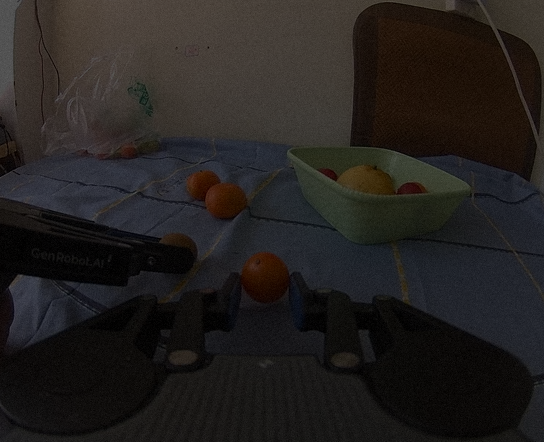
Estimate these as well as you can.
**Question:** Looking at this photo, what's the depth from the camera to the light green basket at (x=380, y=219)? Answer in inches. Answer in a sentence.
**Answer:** Its depth is about 8.5 in.

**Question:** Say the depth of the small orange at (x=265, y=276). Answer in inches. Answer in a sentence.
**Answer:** It's 5.5 in away.

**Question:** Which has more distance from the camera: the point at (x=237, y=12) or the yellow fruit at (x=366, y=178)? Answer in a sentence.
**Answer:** The point at (x=237, y=12) sits farther back.

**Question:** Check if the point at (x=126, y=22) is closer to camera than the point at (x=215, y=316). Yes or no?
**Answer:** No

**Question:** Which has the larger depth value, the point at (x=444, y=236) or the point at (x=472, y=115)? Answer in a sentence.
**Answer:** I'd go with the point at (x=472, y=115).

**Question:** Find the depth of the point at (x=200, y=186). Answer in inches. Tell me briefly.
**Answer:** Looks like 11.9 in.

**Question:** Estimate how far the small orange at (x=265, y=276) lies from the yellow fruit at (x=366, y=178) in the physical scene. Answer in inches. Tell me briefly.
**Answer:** Looks like 5.7 in.

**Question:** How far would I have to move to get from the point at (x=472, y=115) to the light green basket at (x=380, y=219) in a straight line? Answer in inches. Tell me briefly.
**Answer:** About 13.5 in apart.

